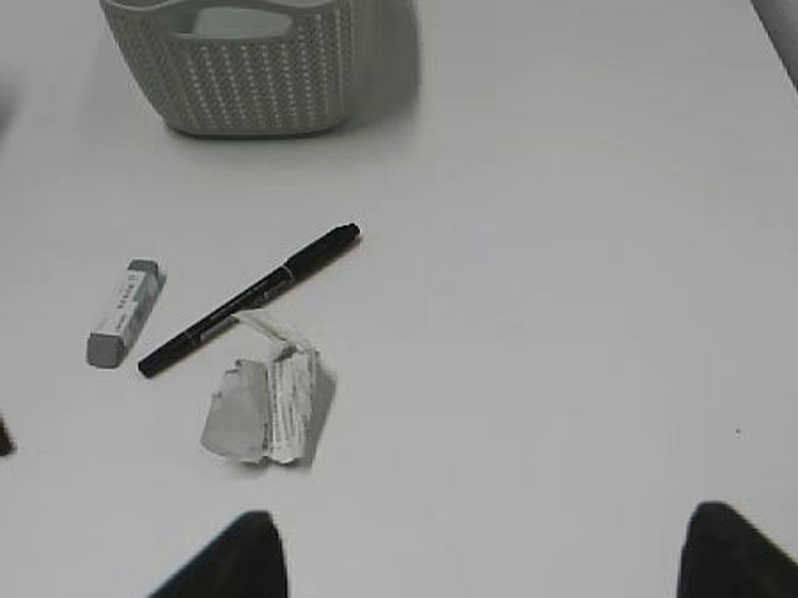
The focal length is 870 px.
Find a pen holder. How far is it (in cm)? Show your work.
Pixel: (243, 70)
Endpoints: (130, 69), (366, 69)
Size in pixels = 366 - 130 = 236 px
Real size ~ 13.1 cm
Depth = focal length * real size / size in pixels = 870 * 13.1 / 236 = 48.3 cm
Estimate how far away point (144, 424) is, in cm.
40.2
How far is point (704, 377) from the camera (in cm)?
42.7
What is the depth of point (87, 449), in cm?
39.3
